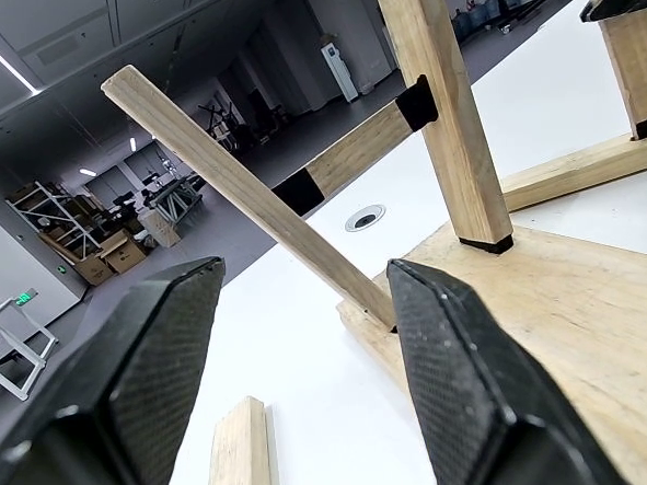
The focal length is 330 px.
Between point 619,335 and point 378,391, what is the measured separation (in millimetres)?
131

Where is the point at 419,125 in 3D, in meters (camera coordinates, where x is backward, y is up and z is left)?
(-0.217, 0.075, -0.062)

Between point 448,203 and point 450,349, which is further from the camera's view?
point 448,203

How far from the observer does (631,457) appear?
0.115m

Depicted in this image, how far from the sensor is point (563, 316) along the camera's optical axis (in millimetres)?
170

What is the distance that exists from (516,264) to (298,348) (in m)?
0.184

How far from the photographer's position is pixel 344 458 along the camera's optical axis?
0.193 metres

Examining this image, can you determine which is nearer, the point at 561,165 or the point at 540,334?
the point at 540,334

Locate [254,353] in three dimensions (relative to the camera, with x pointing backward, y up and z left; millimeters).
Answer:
(-321, -109, 68)

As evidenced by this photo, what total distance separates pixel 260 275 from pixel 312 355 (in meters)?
0.206

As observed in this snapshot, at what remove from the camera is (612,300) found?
0.539ft

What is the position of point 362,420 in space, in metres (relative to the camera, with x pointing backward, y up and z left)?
(-0.207, -0.113, -0.025)

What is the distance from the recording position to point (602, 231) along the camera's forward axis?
235mm

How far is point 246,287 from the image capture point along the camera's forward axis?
1.482 ft

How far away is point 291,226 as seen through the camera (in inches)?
7.50

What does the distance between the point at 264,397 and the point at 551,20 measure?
3.201ft

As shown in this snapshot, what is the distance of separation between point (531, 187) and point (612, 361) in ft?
0.565

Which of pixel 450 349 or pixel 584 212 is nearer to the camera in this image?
pixel 450 349

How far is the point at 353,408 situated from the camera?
21.7cm

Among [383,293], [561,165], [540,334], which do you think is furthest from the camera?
[561,165]

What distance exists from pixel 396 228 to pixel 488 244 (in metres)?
0.151

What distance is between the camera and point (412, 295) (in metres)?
0.081

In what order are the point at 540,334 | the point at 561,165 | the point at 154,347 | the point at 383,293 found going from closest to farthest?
the point at 154,347, the point at 540,334, the point at 383,293, the point at 561,165
